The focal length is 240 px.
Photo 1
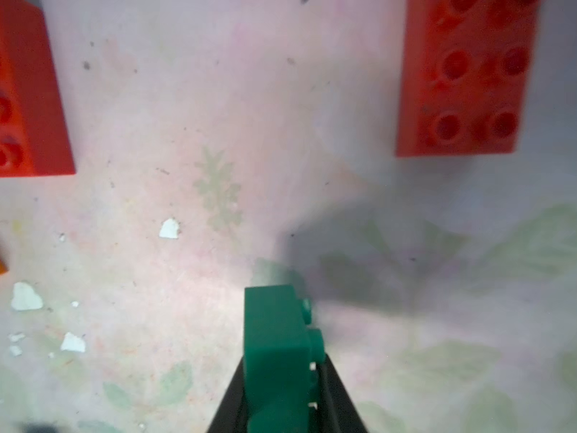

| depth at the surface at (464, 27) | 7.6 cm |
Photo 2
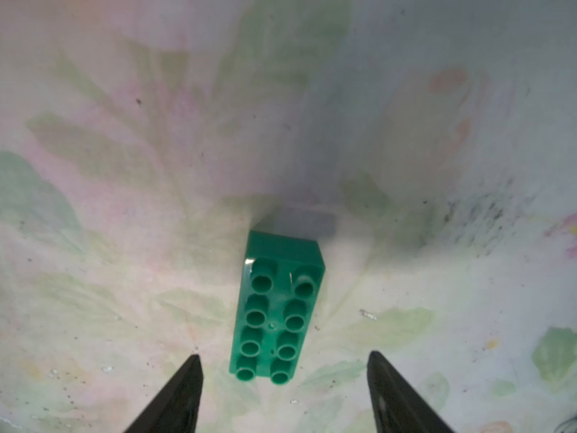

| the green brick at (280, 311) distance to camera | 9.6 cm |
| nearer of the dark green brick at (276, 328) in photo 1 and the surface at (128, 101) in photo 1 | the dark green brick at (276, 328) in photo 1 |
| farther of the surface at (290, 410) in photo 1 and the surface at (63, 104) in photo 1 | the surface at (63, 104) in photo 1 |
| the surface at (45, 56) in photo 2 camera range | 7.9 cm |
